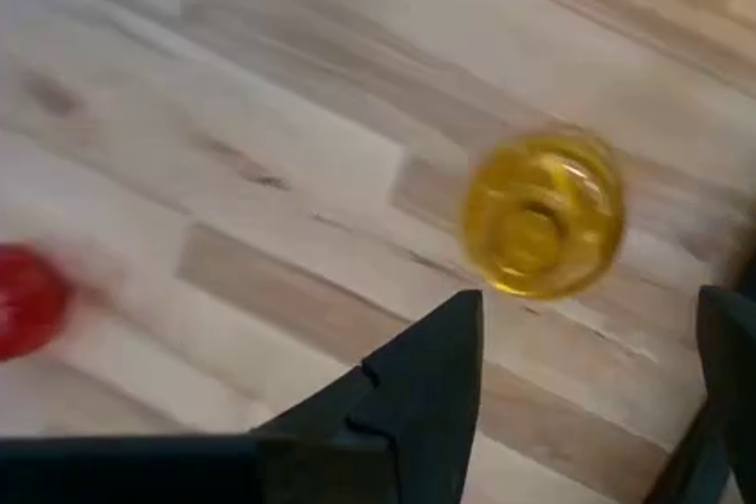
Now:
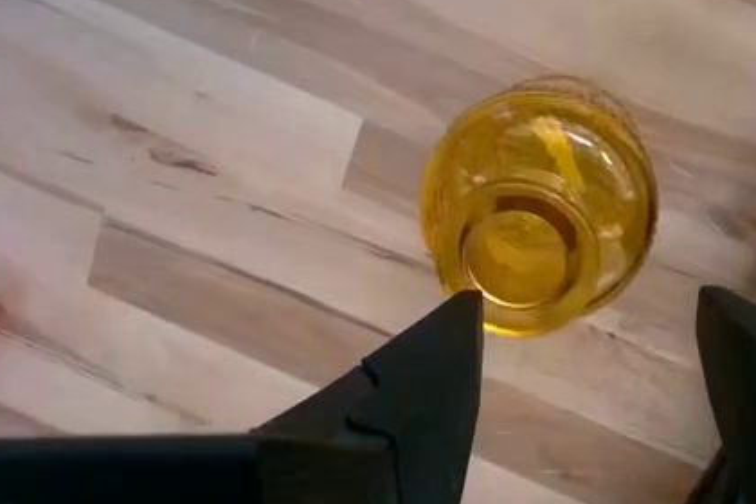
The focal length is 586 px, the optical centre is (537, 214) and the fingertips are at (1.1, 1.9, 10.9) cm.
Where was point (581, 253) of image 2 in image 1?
[570, 240]
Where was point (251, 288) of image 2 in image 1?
[307, 284]
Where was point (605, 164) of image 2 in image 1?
[590, 190]
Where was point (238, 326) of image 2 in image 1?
[294, 315]
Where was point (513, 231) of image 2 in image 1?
[526, 223]
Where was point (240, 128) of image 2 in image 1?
[312, 154]
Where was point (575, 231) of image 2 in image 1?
[567, 227]
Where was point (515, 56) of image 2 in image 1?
[531, 109]
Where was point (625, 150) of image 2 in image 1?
[605, 181]
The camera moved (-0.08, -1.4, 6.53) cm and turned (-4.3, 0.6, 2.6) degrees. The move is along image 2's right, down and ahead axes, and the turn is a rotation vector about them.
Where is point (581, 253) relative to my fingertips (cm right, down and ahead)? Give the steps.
In image 1: (570, 240)
Lens distortion: small
With the camera's turn undone = (570, 240) rotated by (4.3, -0.6, -2.6) degrees = (564, 195)
Shift in y = 195 - 253 = -58 px
Pixels from centre = 195 - 214 = -19 px
Depth = (focal length * move down - pixels from centre * move ahead) / shift = (586 * (-1.4) - (-19) * 6.53) / (-58) = (-820.4 - (-124.07)) / (-58) = -696.33 / (-58) = 12.0 cm
Right of the camera = (x - centre x) * depth / focal length = (581 - 537) * 12.0 / 586 = 0.9 cm
Down from the camera = (y - centre y) * depth / focal length = (253 - 214) * 12.0 / 586 = 0.8 cm
Offset = (right, down, depth) - fingertips = (0.9, 0.8, 12.0) - (1.1, 1.9, 10.9) = (-0.2, -1.1, 1.1) cm
Would closing now pinch that exact spot? maybe
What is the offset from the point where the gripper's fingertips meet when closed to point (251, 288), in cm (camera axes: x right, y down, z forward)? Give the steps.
In image 1: (307, 284)
Lens distortion: small
With the camera's turn undone = (307, 284) rotated by (4.3, -0.6, -2.6) degrees = (304, 250)
Shift in x = 304 - 251 = 53 px
Pixels from centre = 304 - 537 = -233 px
Depth = (focal length * move right - pixels from centre * move ahead) / shift = (586 * (-0.08) - (-233) * 6.53) / 53 = (-46.88 - (-1521.49)) / 53 = 1474.61 / 53 = 27.8 cm
Right of the camera ~ -13.7 cm
Down from the camera ~ 3.6 cm
Offset = (right, down, depth) - fingertips = (-13.7, 3.6, 27.8) - (1.1, 1.9, 10.9) = (-14.8, 1.7, 16.9) cm
Would closing now pinch that exact spot? no
